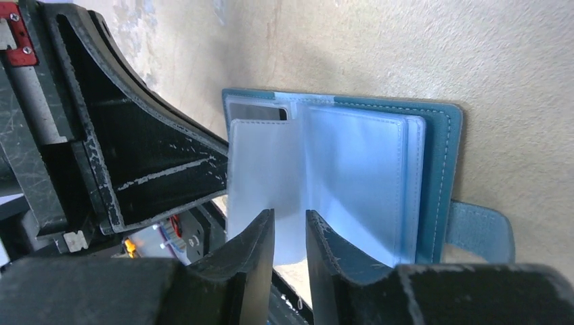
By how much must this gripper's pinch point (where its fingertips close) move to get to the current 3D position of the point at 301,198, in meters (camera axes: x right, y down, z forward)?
(0.007, -0.008, 0.019)

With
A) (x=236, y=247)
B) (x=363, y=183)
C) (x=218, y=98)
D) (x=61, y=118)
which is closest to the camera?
(x=236, y=247)

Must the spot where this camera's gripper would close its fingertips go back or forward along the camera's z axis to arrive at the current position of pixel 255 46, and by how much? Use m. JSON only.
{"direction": "forward", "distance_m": 0.026}

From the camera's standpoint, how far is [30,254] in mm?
256

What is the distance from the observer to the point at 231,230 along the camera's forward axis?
15.4cm

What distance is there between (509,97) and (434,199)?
0.047 m

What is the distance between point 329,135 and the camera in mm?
148

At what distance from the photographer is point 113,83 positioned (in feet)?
0.418

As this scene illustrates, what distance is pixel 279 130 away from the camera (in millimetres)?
150

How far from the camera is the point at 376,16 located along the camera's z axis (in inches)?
4.66

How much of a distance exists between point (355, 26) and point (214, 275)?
0.371 feet

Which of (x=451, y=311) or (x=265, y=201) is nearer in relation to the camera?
(x=451, y=311)

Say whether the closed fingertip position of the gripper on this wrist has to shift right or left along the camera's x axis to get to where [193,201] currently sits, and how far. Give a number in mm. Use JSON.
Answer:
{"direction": "left", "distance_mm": 53}

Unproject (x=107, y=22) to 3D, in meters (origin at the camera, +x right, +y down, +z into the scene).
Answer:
(-0.210, -0.164, 0.330)

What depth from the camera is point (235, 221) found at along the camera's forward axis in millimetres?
152

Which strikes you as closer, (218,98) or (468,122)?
(468,122)

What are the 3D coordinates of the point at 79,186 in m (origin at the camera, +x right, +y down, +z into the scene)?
(-0.096, 0.009, 0.131)

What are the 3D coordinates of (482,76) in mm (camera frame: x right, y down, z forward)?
(65, -31, 100)

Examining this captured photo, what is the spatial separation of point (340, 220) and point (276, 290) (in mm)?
135

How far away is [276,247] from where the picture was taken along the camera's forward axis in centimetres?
16.3

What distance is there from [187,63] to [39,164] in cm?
15.1

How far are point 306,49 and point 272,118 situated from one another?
0.150 feet

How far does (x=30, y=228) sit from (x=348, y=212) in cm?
28.9

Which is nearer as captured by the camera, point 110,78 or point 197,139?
point 110,78

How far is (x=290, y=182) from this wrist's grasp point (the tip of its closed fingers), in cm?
2.1

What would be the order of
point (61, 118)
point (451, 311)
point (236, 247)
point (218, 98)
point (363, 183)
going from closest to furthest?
point (451, 311), point (236, 247), point (61, 118), point (363, 183), point (218, 98)

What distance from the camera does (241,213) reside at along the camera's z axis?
152mm
